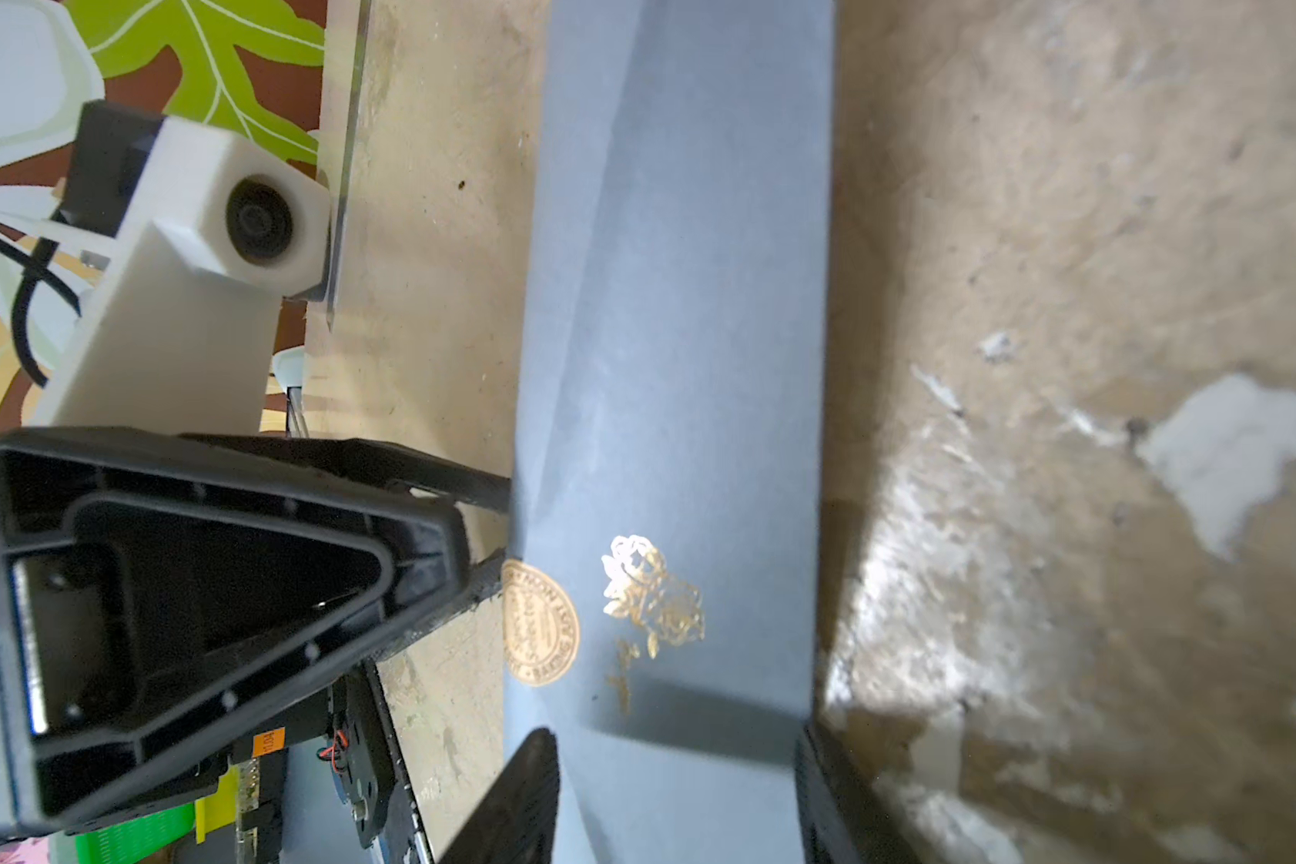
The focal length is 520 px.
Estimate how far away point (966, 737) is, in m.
0.078
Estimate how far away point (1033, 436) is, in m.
0.071
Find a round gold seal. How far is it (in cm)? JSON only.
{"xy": [539, 624], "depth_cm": 11.4}
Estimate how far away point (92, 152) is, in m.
0.125
